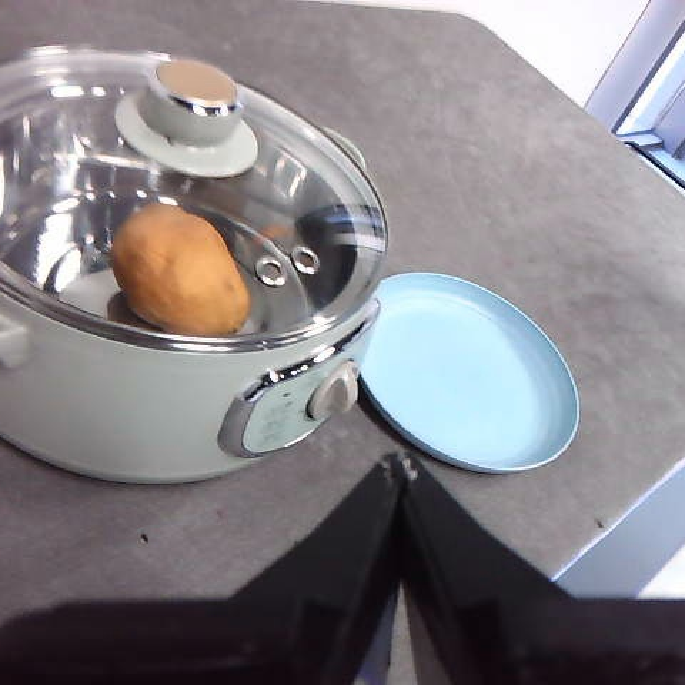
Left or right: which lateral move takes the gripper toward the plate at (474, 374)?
right
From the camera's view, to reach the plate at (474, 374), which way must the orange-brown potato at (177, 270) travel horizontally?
right
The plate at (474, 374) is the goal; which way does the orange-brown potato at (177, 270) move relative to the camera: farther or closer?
farther
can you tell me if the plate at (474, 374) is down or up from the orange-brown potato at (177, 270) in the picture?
down
